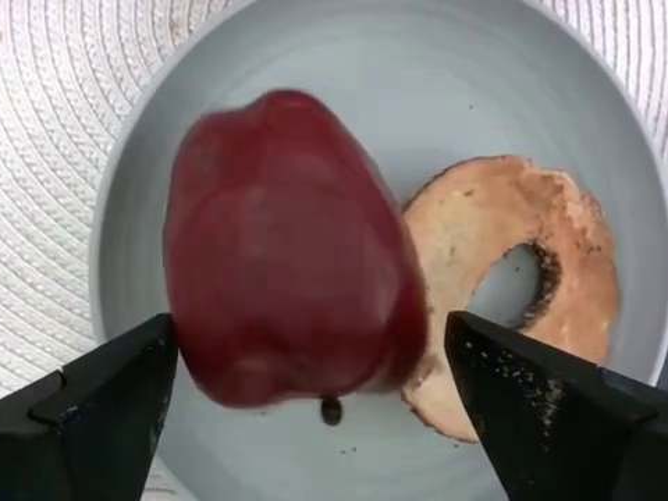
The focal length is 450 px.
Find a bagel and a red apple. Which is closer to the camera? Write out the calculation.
Bagel: at (497, 203), depth: about 15.2 cm
Red apple: at (297, 290), depth: about 10.0 cm
Comparison: 10.0 < 15.2
Answer: red apple
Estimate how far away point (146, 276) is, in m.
0.149
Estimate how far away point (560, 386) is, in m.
0.069
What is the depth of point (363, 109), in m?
0.164
